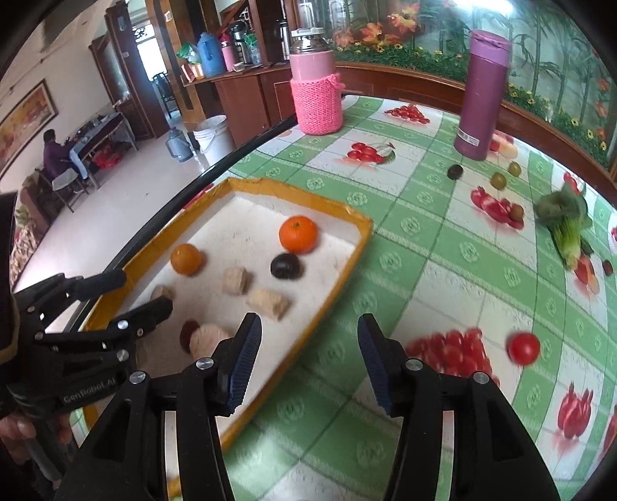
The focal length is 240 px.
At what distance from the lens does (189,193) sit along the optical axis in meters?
0.300

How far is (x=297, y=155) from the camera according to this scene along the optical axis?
0.328 metres

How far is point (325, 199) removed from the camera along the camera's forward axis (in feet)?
0.650

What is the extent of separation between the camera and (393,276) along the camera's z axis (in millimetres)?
196

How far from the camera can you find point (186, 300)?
0.207m

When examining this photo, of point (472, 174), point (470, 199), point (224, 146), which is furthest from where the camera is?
point (224, 146)

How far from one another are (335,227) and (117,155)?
13.531 feet

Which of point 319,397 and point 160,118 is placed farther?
point 160,118

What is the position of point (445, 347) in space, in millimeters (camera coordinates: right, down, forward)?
(109, 71, 154)

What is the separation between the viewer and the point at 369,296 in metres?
0.189

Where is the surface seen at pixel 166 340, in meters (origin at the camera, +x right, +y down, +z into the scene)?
(-0.131, 0.078, 0.184)

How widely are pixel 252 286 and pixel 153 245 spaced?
122 millimetres

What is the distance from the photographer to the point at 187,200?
295 mm

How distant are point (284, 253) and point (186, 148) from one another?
7.633ft

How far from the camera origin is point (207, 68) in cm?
112.1

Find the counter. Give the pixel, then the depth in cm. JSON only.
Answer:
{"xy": [424, 247], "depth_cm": 20.9}

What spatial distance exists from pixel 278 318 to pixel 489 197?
0.300 meters
